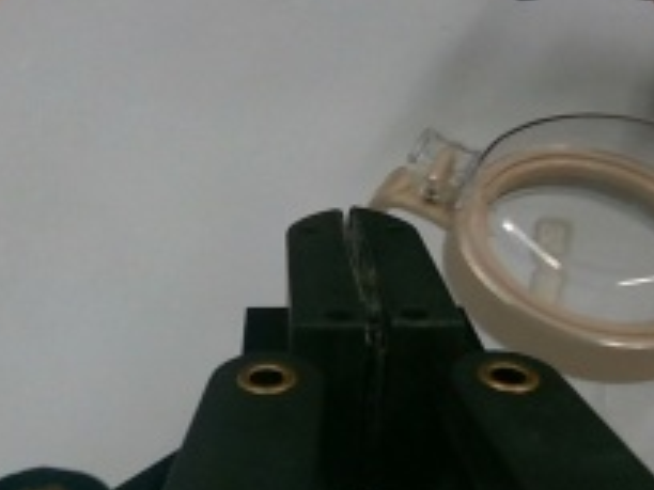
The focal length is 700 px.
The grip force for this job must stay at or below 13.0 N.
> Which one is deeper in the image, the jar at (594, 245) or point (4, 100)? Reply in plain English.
Point (4, 100) is further.
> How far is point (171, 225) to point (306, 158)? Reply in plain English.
About 8.3 centimeters apart.
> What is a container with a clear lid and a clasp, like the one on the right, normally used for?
Storing things
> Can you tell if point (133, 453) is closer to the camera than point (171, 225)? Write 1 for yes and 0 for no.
1
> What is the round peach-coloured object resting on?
It is resting on a plain, pale surface.
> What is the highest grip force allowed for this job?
The highest grip force allowed is 13.0 N.
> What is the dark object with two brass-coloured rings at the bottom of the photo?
A gripper
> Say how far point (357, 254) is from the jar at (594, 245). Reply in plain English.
Just about 14.5 centimeters.
